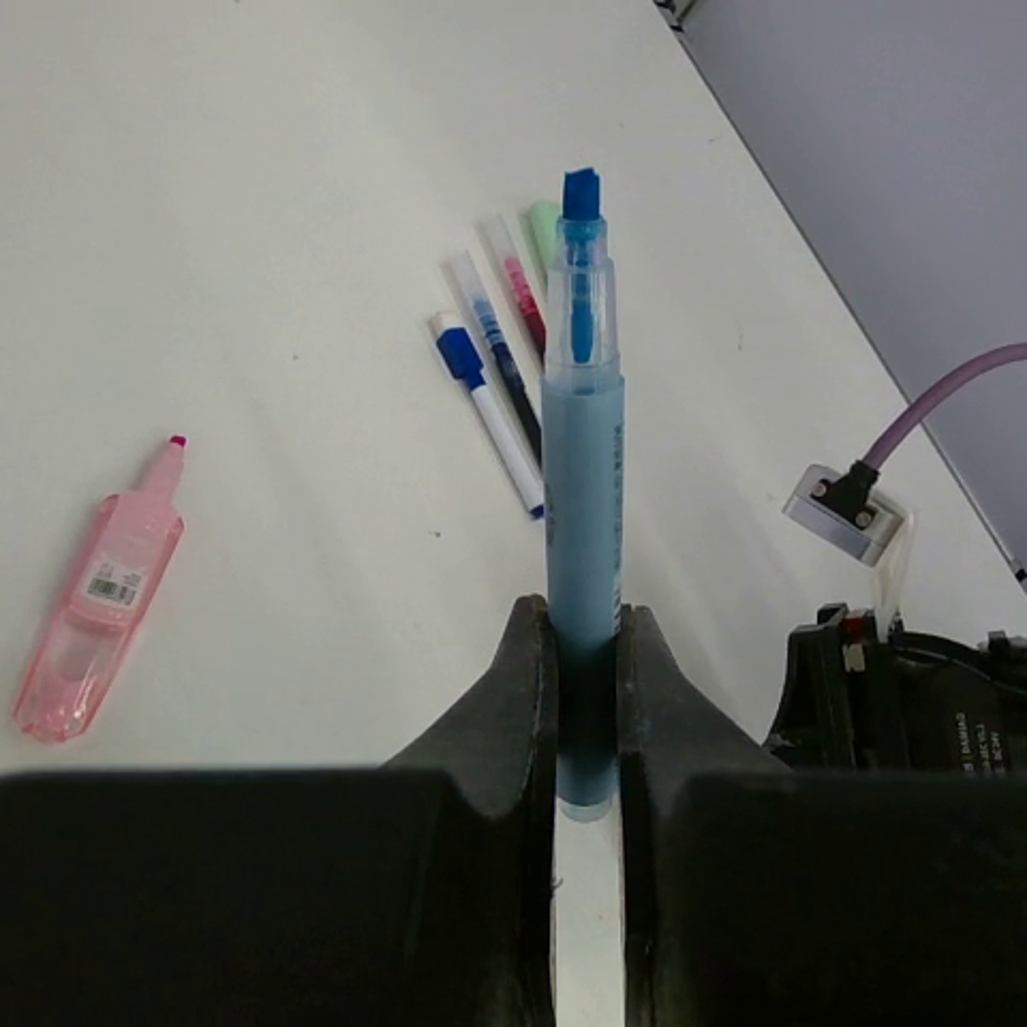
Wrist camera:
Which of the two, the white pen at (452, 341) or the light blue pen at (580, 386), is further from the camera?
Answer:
white pen
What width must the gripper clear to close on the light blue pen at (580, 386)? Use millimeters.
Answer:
10
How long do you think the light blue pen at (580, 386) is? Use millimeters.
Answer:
93
